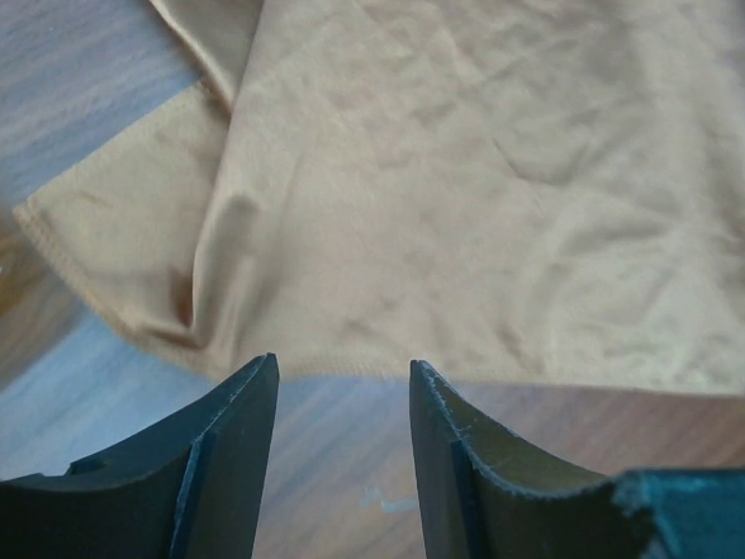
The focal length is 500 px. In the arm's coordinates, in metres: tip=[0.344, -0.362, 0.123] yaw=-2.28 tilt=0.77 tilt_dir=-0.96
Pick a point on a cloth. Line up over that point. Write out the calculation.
Cloth: pixel (494, 180)
Going straight down, the gripper lands at: (300, 314)
Gap right in the picture: about 0.106 m
Gap up in the picture: about 0.070 m
Picture right, in the arm's axes = (cos(yaw), sin(yaw)) = (cos(-2.28), sin(-2.28)) = (-0.651, -0.759)
Picture up, in the arm's axes = (-sin(yaw), cos(yaw)) = (0.759, -0.651)
Move = gap right * picture right + gap up * picture up = 0.106 * (-0.651, -0.759) + 0.070 * (0.759, -0.651) = (-0.016, -0.126) m
Target = tip + move = (0.344, -0.362) + (-0.016, -0.126) = (0.328, -0.488) m
Distance to move = sqrt((-0.016)^2 + (-0.126)^2) = 0.127 m
Lined up before the move (within 0.02 m)? 0.127 >= 0.02, so no
